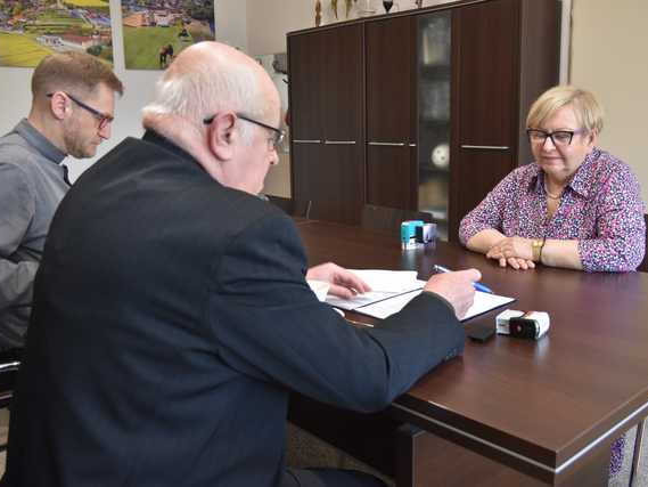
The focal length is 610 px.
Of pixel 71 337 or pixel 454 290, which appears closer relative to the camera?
pixel 71 337

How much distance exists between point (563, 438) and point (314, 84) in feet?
15.2

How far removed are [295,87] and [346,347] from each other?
188 inches

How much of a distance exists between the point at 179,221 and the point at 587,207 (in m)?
1.54

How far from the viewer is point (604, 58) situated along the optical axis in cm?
369

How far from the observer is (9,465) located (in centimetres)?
100

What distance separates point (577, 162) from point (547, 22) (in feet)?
7.14

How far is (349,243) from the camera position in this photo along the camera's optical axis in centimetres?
219

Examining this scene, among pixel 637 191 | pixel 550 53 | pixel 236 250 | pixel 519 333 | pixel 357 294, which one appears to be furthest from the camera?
pixel 550 53

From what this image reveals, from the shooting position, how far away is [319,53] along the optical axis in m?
5.03

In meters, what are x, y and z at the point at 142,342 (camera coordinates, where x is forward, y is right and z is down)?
(0.83, -0.25, 0.13)

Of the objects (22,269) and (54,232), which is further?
(22,269)

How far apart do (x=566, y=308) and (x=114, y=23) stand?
17.8ft

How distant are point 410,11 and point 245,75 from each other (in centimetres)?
362

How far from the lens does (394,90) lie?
449 cm

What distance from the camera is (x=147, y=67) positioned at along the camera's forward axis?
19.5 feet

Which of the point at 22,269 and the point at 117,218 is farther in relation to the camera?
the point at 22,269

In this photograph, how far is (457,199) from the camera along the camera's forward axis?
419 centimetres

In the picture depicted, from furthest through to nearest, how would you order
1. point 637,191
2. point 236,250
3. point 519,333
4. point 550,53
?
1. point 550,53
2. point 637,191
3. point 519,333
4. point 236,250

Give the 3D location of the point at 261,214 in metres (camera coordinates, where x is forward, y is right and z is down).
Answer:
(0.84, -0.09, -0.04)

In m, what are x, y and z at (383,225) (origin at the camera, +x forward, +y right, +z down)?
(2.71, 0.27, -0.08)

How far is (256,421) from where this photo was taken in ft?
3.05

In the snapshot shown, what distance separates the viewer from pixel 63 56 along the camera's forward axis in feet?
6.70
